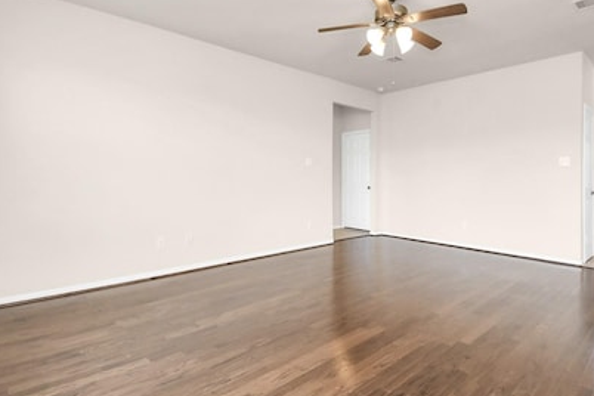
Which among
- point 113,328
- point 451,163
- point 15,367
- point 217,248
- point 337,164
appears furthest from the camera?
point 337,164

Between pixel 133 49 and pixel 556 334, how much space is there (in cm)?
451

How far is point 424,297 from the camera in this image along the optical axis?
3385mm

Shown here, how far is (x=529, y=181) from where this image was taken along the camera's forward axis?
4.80m

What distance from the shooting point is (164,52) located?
429 centimetres

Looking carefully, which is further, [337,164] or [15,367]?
[337,164]

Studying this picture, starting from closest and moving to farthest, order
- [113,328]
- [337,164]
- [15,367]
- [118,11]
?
[15,367]
[113,328]
[118,11]
[337,164]

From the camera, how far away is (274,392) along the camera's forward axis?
6.75ft

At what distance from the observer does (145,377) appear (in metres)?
2.31

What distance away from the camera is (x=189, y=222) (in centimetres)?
460

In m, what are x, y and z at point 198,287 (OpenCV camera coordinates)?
(-0.92, 0.86, 3.96)

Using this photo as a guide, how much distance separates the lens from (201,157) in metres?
4.66

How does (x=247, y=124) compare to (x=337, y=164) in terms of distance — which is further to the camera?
(x=337, y=164)

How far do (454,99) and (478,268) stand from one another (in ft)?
8.96

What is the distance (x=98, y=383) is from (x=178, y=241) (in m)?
2.32

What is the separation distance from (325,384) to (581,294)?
275 centimetres

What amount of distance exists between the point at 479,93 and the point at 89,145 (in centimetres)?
496

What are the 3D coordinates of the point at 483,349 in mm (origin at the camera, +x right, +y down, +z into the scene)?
(1200, 960, 2361)

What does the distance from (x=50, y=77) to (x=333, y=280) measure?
322 cm

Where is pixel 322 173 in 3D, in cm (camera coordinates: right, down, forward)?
(44, -39, 593)

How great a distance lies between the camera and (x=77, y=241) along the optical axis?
3895 mm

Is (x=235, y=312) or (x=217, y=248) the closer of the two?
(x=235, y=312)

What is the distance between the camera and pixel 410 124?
20.9 feet
